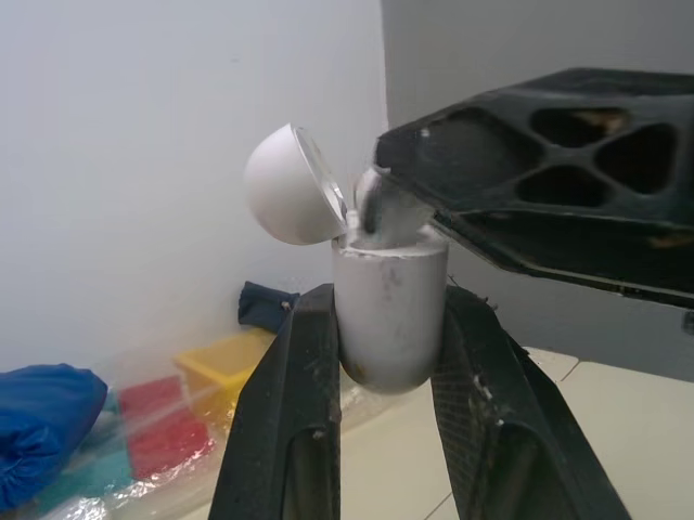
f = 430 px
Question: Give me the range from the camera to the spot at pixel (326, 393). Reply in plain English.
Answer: The depth is 62mm.

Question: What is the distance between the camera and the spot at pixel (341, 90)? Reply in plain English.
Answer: 784mm from the camera.

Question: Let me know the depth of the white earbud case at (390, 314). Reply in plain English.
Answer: 72mm.

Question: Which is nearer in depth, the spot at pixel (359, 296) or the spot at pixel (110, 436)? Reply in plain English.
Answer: That's the spot at pixel (359, 296).

